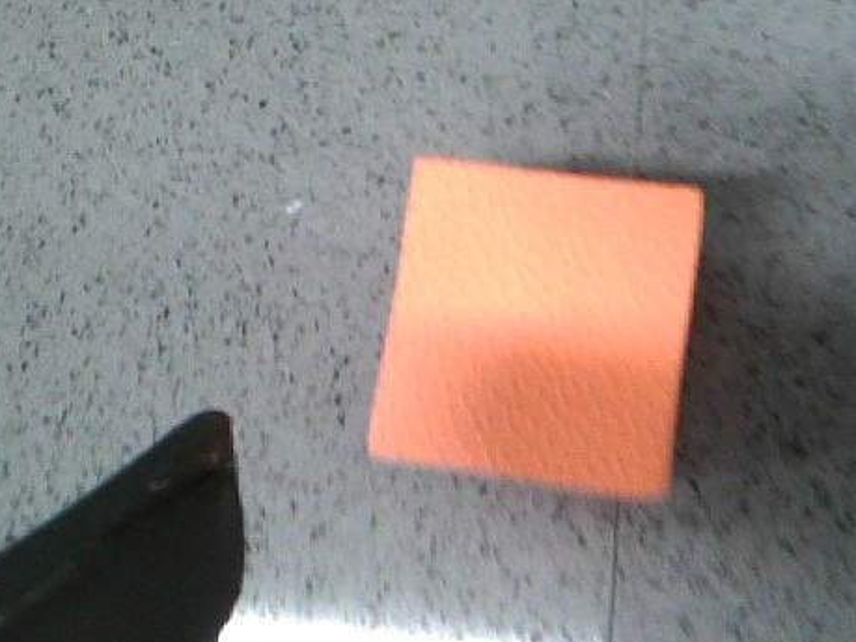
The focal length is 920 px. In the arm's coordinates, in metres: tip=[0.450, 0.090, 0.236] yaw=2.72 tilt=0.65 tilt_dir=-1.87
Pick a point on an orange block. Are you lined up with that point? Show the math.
Orange block: at (536, 340)
Going straight down, the gripper lands at: (589, 473)
Gap right in the image ≈ -0.010 m
Gap up in the image ≈ 0.025 m
Image right, in the arm's axes = (cos(yaw), sin(yaw)) = (cos(2.72), sin(2.72)) = (-0.912, 0.409)
Image up, in the arm's axes = (-sin(yaw), cos(yaw)) = (-0.409, -0.912)
Move = gap right * image right + gap up * image up = -0.010 * (-0.912, 0.409) + 0.025 * (-0.409, -0.912) = (-0.001, -0.027) m
New position = tip + move = (0.450, 0.090) + (-0.001, -0.027) = (0.449, 0.063) m
Distance to move = sqrt((-0.001)^2 + (-0.027)^2) = 0.027 m
Lined up (within 0.02 m)? 0.027 >= 0.02, so no
